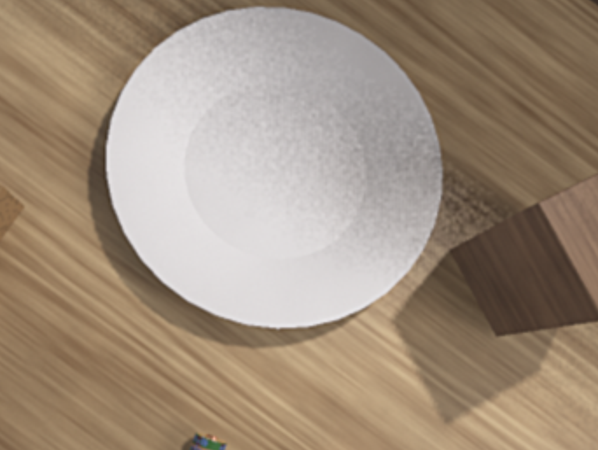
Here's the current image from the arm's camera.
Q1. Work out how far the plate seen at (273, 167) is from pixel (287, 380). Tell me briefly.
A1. My estimate is 13.0 cm.

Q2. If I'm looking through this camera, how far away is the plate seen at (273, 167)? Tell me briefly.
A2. Roughly 33.5 cm.

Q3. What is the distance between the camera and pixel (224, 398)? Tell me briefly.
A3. 29.3 cm, roughly.

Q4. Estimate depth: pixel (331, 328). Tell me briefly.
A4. Pixel (331, 328) sits about 31.6 cm away.

